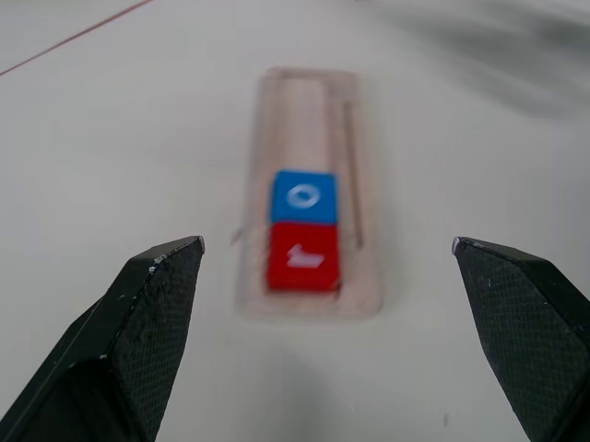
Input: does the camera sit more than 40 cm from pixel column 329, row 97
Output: no
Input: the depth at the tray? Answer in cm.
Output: approximately 20.3 cm
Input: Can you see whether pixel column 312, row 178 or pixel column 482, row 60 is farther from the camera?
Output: pixel column 482, row 60
